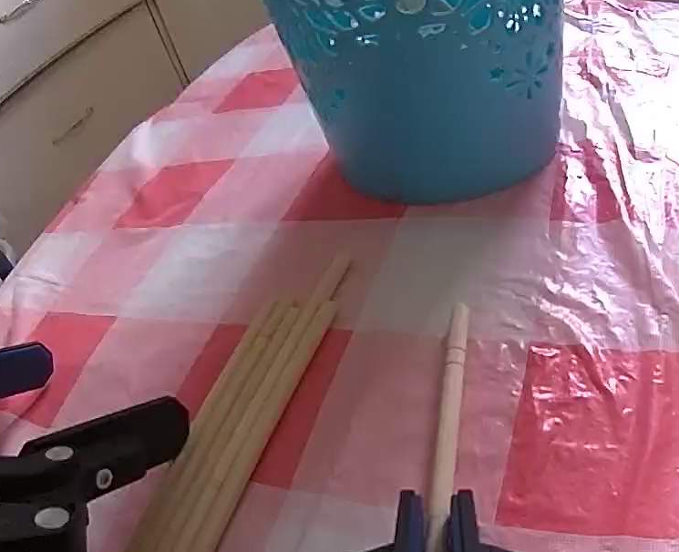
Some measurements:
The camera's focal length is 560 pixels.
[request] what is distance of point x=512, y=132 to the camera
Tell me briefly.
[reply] Maybe 195 mm.
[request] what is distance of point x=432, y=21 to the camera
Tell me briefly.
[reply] Maybe 160 mm.
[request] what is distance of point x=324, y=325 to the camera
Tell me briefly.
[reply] Maybe 180 mm.
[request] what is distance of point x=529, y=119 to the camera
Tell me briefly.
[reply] Maybe 195 mm.
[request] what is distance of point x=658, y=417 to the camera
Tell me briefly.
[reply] Maybe 121 mm.
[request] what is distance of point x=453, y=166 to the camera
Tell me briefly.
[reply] Maybe 201 mm.
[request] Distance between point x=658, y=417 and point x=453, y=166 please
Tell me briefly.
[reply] About 116 mm.
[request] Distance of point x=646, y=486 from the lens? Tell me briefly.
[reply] 109 mm from the camera.
